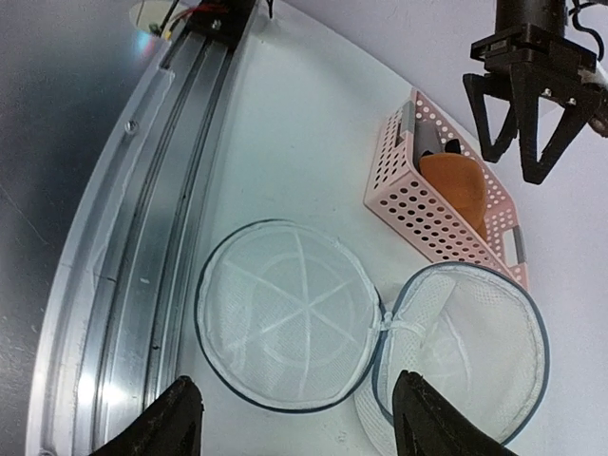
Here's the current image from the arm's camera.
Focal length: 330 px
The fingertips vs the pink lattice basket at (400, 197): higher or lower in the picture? lower
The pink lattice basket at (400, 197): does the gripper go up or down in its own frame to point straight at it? down
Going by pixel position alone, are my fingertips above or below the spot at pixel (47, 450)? above
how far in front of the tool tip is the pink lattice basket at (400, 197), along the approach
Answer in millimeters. 262
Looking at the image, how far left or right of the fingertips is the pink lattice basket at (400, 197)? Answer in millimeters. 112 to the right
